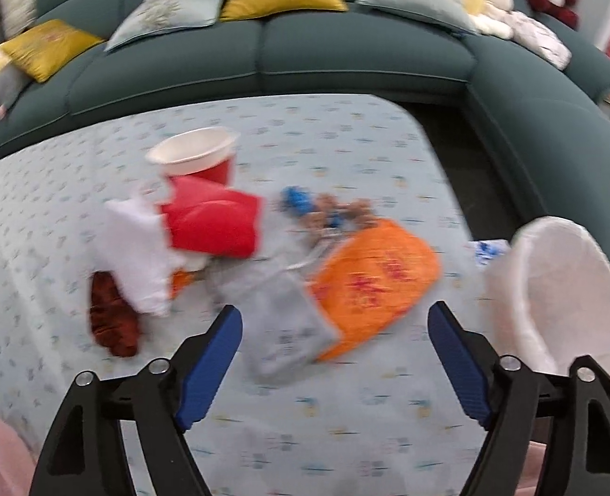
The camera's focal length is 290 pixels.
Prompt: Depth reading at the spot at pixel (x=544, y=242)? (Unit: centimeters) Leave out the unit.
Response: 30.4

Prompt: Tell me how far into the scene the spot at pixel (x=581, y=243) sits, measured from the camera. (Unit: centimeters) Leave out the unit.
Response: 26.9

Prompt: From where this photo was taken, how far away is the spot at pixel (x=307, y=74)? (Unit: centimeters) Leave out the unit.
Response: 72.1

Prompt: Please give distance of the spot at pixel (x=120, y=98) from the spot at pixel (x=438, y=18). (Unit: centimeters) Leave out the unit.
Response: 106.6

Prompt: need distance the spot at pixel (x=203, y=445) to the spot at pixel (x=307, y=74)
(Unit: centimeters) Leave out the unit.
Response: 84.7

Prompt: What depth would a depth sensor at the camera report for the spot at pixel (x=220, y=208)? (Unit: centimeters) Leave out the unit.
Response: 23.5

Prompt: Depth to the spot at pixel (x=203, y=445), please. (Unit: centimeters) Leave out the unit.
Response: 19.6

